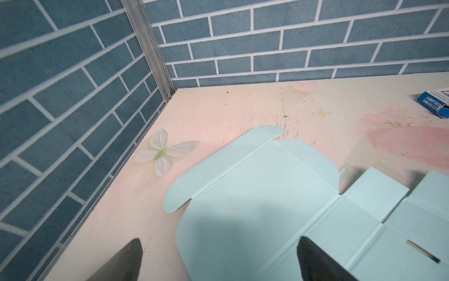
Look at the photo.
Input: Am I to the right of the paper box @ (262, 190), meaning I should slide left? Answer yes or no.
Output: no
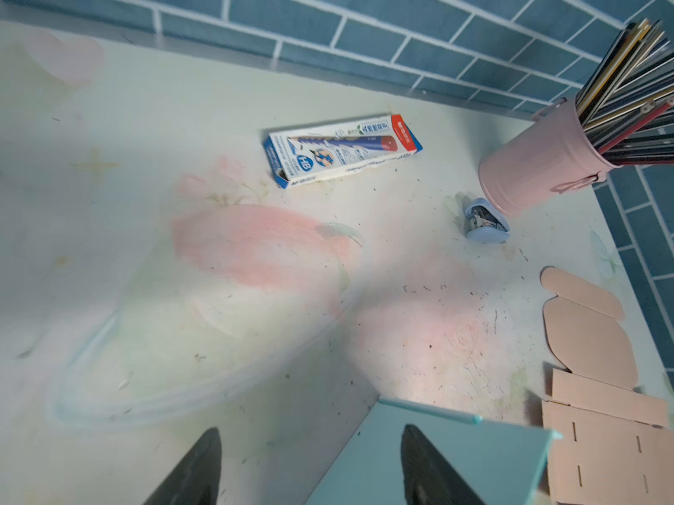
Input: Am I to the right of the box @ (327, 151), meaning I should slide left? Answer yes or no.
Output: no
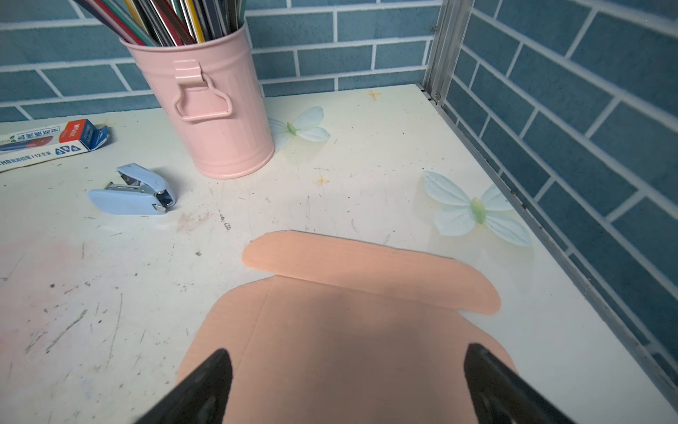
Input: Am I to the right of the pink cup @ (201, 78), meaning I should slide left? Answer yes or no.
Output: yes
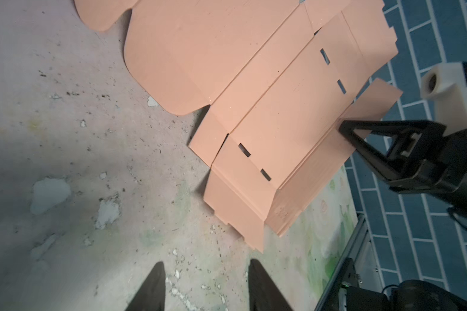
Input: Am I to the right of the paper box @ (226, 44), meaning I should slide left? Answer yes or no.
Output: no
